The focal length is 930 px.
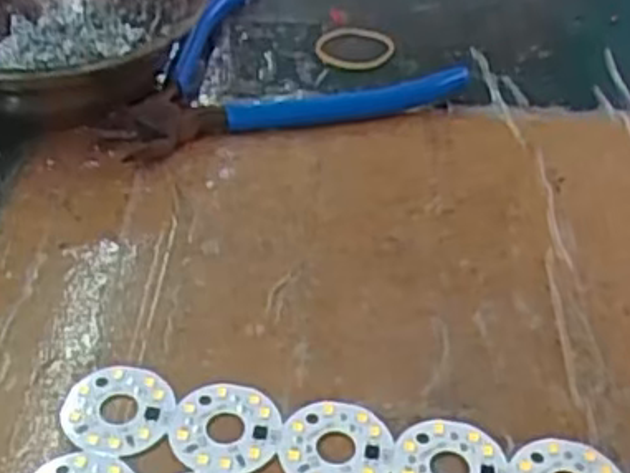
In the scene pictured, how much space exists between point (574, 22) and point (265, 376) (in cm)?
26.8

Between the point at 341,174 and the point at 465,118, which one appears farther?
the point at 465,118

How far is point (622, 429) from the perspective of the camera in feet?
0.855

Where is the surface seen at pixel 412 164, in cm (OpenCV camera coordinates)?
(3.6, -2.7, 35.0)

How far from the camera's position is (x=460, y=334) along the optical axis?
0.937 ft

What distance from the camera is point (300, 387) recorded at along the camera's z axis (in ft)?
0.873

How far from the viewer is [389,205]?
0.332 m

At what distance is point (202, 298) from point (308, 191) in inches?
2.56

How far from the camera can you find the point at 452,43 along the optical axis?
42.6cm

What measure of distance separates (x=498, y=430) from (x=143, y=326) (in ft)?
0.359

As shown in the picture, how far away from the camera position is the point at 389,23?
1.402ft

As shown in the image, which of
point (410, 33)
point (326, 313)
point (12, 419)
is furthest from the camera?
point (410, 33)

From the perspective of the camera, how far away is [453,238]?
0.321 metres

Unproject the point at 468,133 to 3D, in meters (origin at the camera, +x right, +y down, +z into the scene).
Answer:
(0.061, -0.041, 0.371)

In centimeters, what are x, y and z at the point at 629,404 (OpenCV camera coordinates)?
(9.0, 4.8, 26.8)

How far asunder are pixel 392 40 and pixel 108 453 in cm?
24.4

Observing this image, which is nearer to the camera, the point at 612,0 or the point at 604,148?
the point at 604,148

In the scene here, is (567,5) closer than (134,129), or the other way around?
(134,129)

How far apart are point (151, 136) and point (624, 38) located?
0.752 ft

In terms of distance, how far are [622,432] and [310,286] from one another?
103 mm

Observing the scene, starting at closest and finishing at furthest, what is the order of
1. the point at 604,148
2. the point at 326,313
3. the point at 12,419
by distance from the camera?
the point at 12,419 < the point at 326,313 < the point at 604,148

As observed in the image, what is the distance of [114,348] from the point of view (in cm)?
27.4

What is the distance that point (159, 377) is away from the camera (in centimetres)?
26.4
